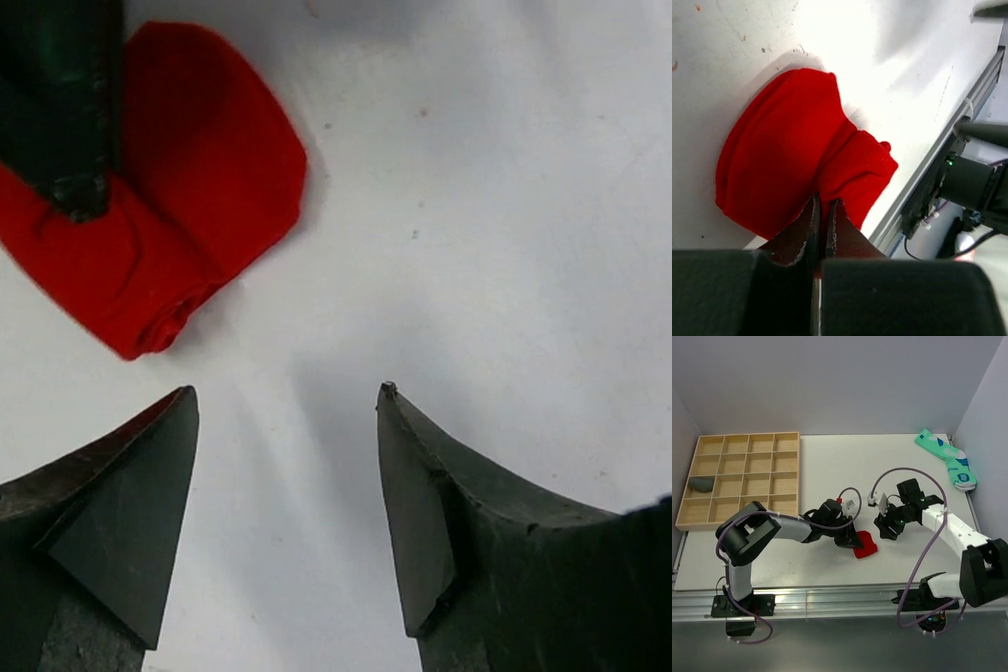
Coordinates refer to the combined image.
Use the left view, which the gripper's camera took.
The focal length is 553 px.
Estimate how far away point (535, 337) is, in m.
0.20
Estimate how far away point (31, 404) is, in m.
0.22
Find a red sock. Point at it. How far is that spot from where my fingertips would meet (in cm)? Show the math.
Where the fingertips would meet: pixel (284, 401), depth: about 14.9 cm
Red sock: pixel (167, 209), depth: about 18.4 cm
Ahead = object depth - fingertip depth = 18.4 - 14.9 = 3.5 cm
Right of the fingertips: about -4.0 cm
Down from the fingertips: about -6.0 cm
Distance = sqrt(ahead^2 + right^2 + down^2) = sqrt(3.5^2 + (-4.0)^2 + (-6.0)^2) = 8.0 cm
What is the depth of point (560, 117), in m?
0.18
